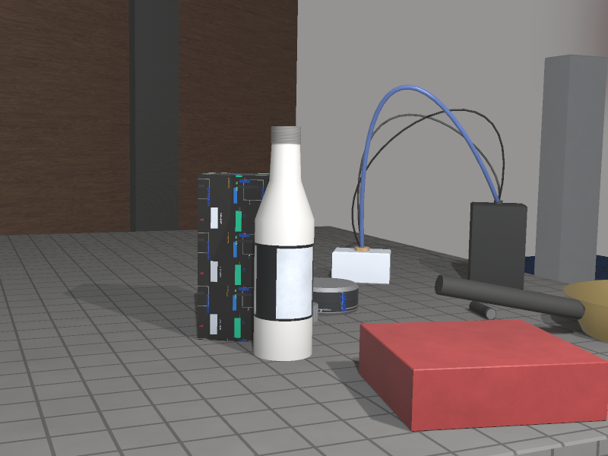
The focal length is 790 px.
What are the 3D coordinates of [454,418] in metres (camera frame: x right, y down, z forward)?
(0.115, 0.145, 0.603)

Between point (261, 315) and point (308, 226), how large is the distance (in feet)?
0.326

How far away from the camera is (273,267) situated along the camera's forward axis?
777 millimetres

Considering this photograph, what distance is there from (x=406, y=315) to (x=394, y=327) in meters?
0.281

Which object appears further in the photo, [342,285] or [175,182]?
[175,182]

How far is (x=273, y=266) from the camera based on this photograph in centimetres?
77.6

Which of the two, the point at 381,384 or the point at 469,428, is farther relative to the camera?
the point at 381,384

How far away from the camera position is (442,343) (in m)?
0.673

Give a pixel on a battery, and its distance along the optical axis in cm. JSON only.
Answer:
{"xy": [482, 310], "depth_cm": 99.5}

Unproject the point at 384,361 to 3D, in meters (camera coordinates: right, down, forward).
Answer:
(0.068, 0.112, 0.664)

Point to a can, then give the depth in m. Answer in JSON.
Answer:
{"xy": [335, 296], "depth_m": 0.991}

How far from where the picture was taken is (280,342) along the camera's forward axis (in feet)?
2.569

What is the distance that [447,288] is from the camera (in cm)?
85.0

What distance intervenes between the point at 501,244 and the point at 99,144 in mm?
3024

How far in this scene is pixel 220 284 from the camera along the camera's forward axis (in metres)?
0.854

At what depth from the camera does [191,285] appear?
118.6 cm

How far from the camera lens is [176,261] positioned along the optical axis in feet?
4.667

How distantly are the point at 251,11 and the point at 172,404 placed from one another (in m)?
4.786

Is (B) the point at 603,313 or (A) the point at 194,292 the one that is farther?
(A) the point at 194,292
